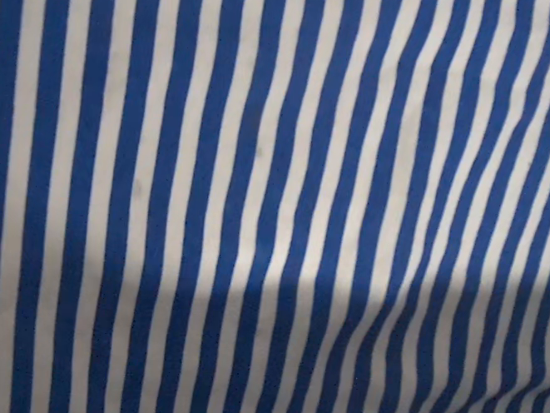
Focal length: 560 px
The camera is separated from the surface at (168, 389) by 13.6 cm.
From the viewpoint of this photo, the surface at (494, 45) is 16.0 cm away.
The surface at (529, 211) and the surface at (87, 286) are 12.0 cm apart.
